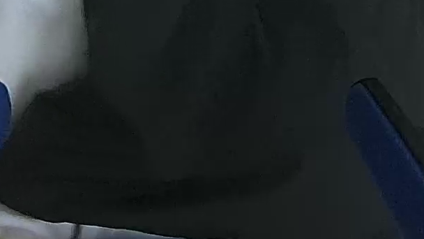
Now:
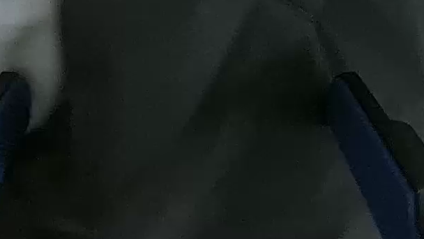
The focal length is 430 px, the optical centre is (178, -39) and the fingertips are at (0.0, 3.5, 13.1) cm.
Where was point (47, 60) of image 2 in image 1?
[75, 42]
